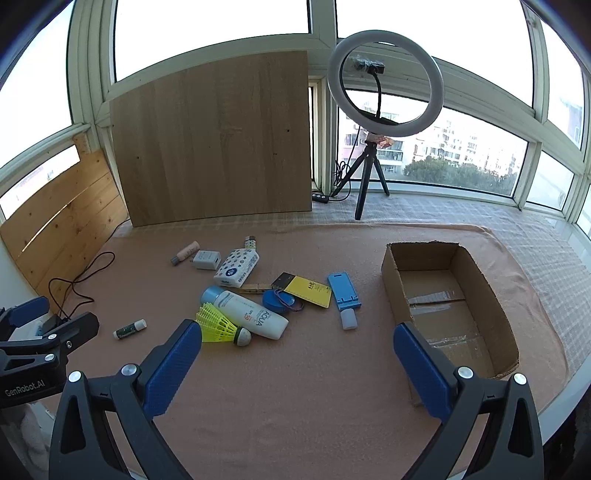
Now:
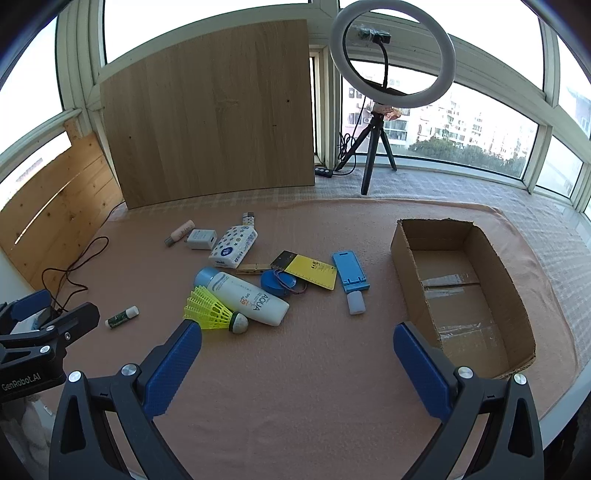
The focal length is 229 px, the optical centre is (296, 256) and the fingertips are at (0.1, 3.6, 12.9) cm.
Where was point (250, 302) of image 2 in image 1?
[253, 318]
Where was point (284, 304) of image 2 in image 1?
[283, 320]
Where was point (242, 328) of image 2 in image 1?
[246, 341]
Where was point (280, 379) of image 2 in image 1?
[280, 386]
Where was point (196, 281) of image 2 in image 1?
[203, 298]
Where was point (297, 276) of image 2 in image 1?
[295, 295]
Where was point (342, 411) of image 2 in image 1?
[337, 414]
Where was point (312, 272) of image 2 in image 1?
[309, 291]
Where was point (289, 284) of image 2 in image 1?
[288, 302]
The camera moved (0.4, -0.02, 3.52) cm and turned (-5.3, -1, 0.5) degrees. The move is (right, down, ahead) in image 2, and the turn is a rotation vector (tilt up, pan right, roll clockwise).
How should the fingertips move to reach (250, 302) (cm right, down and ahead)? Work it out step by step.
Match in image 1: (253, 318)
Lens distortion: small
Corrected for the turn = (253, 318) rotated by (5.3, 1, -0.5) degrees = (258, 296)
Shift in x = 258 - 250 = 8 px, too small to triangulate
Depth ≈ 28.7 cm
Right of the camera ≈ -5.9 cm
Down from the camera ≈ 5.9 cm
From the fingertips = (right, down, depth) - fingertips = (-5.9, 5.9, 28.7) - (0.1, 3.6, 12.9) = (-6.0, 2.3, 15.8) cm
Between the fingers? no
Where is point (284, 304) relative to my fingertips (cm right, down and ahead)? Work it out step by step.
Match in image 1: (283, 320)
Lens distortion: small
Corrected for the turn = (283, 320) rotated by (5.3, 1, -0.5) degrees = (288, 298)
Shift in y = 298 - 304 = -6 px, too small to triangulate
Depth ≈ 29.2 cm
Right of the camera = (x - centre x) · depth / focal length = (284 - 296) · 29.2 / 229 = -1.5 cm
Down from the camera = (y - centre y) · depth / focal length = (304 - 256) · 29.2 / 229 = 6.1 cm
From the fingertips = (right, down, depth) - fingertips = (-1.5, 6.1, 29.2) - (0.1, 3.6, 12.9) = (-1.6, 2.5, 16.3) cm
Between the fingers? no
